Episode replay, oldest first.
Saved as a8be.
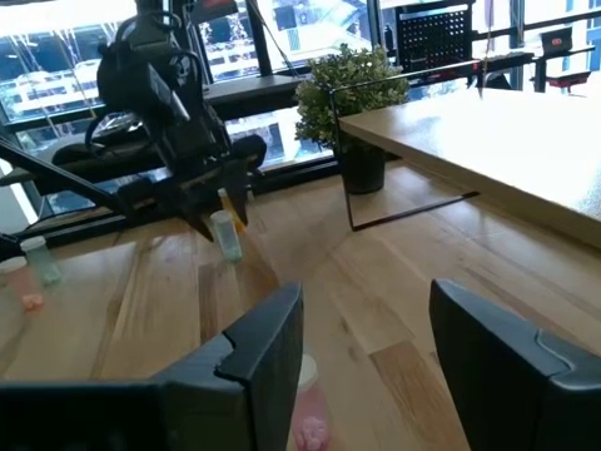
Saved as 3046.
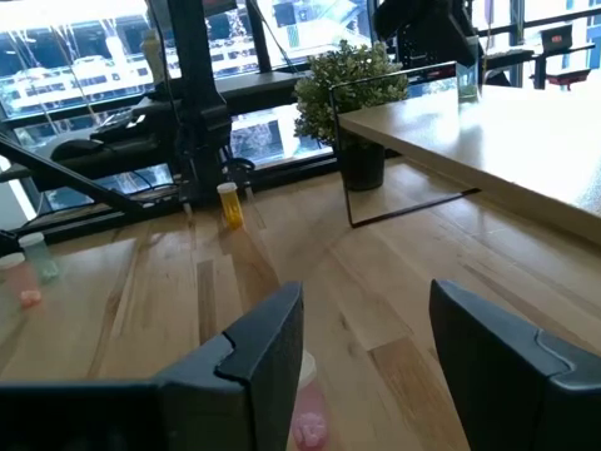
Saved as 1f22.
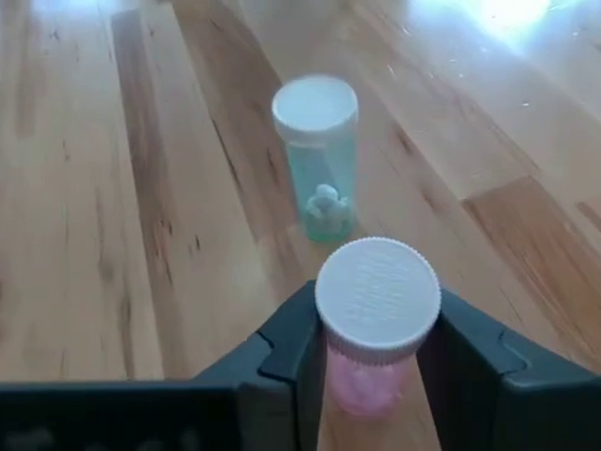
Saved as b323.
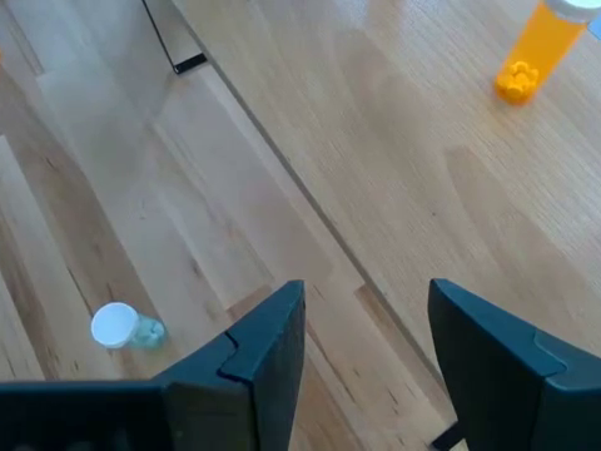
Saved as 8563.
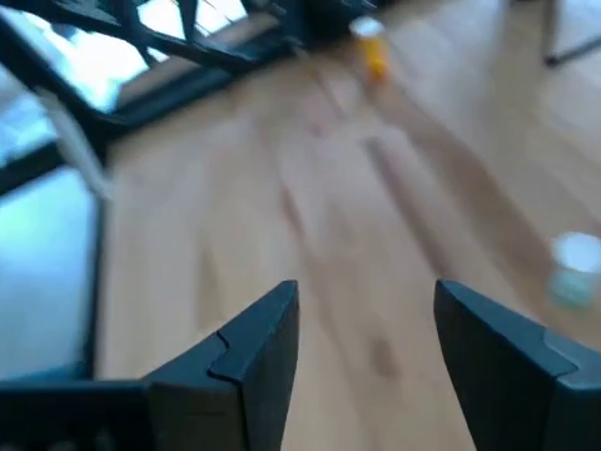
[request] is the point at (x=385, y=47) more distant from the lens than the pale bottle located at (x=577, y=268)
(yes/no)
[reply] yes
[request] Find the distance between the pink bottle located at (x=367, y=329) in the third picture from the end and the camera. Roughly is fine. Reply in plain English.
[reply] Close to 8 centimeters.
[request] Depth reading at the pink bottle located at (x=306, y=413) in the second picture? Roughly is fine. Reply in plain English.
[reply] Its depth is about 28 centimeters.
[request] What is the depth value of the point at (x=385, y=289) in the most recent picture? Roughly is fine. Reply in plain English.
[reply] About 33 centimeters.
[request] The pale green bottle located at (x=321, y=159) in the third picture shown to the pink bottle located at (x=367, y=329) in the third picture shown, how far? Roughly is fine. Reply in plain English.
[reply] Around 7 centimeters, point to point.
